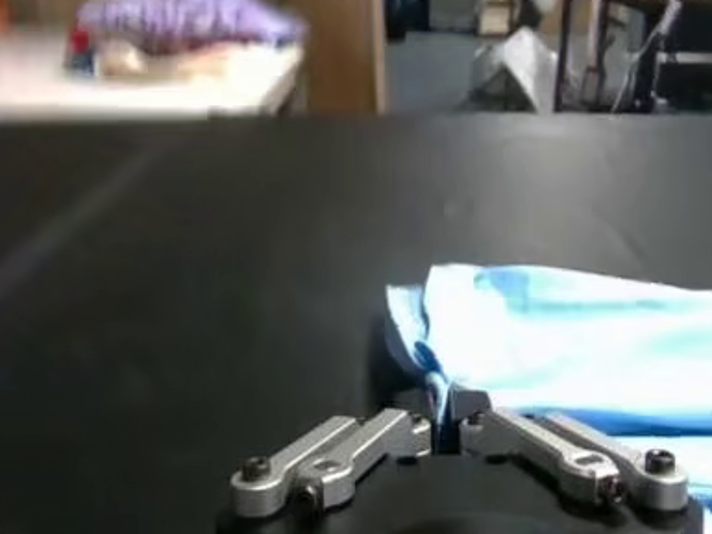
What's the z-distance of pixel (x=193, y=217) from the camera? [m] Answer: 0.408 meters
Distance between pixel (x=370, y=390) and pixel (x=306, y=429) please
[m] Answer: 0.032 meters
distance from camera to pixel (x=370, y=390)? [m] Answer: 0.249 meters
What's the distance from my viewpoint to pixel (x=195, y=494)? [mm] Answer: 208 millimeters
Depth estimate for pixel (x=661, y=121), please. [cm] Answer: 56.3 centimeters
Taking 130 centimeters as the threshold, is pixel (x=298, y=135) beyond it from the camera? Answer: nope
